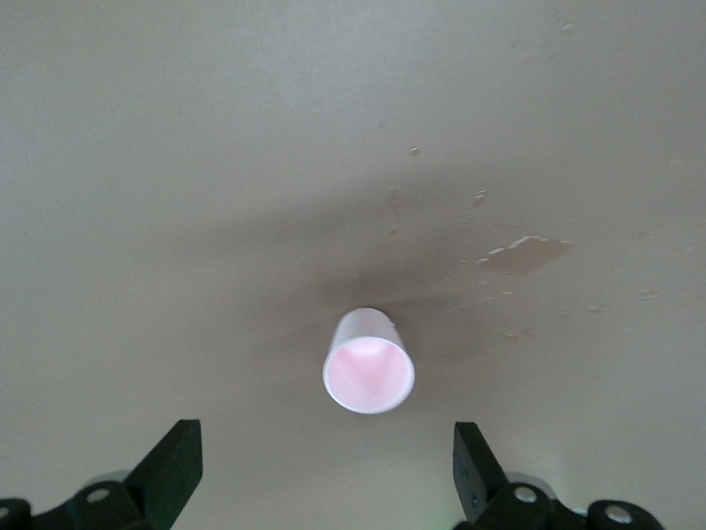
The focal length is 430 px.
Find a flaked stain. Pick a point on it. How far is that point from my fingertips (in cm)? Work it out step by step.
Where the fingertips would meet: at (329, 431), depth ≈ 16.4 cm
Flaked stain: at (528, 254), depth ≈ 41.8 cm
Forward = object depth − fingertip depth = 41.8 − 16.4 = 25.4 cm
Right of the fingertips ≈ 17.9 cm
Down from the fingertips ≈ -7.7 cm
Straight-line distance = √(forward² + right² + down²) = √(25.4² + 17.9² + (-7.7)²) = 32.0 cm
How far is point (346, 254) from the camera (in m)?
0.41
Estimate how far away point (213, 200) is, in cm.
39.0
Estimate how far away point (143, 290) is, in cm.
41.8
